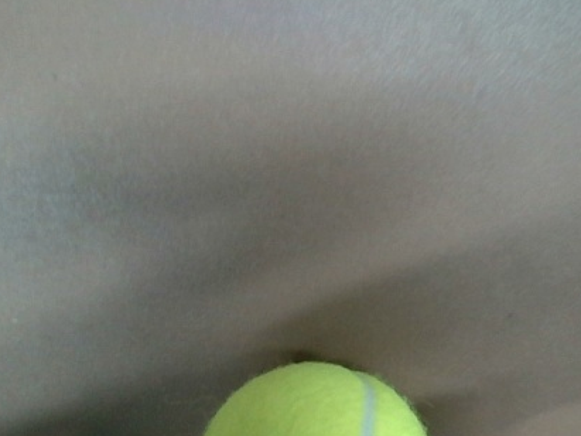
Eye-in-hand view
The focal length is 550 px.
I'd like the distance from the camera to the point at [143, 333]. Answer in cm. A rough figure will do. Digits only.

17

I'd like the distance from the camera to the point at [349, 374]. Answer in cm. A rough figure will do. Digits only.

15

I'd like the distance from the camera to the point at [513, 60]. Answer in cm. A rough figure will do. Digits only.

15

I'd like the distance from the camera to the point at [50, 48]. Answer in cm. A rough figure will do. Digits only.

16

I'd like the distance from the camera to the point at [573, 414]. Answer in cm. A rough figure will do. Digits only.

17

